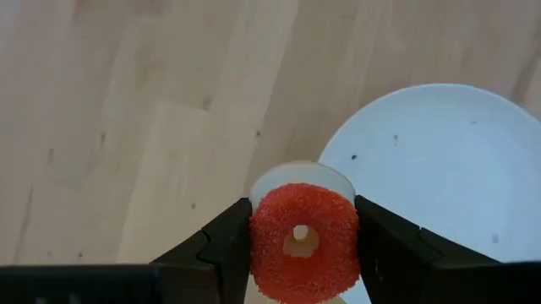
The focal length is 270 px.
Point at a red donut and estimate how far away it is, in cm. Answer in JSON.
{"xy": [296, 279], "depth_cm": 8.7}
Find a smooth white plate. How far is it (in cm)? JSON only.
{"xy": [442, 140], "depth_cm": 21.4}
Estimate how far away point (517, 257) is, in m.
0.214
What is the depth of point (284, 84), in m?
0.220
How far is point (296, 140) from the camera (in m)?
0.222
